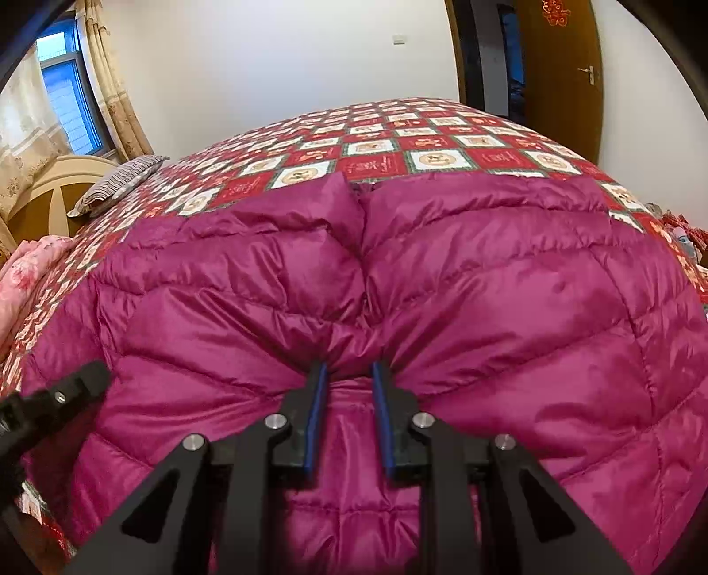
Please tell me the depth of the magenta puffer jacket at (487, 288) as seen from the camera. Don't guess: give NOT_FOUND if it isn't shown.
Answer: Approx. 11.1 centimetres
How far is the spot at pixel (265, 382) from where the picture was taken?
Answer: Approx. 11.4 centimetres
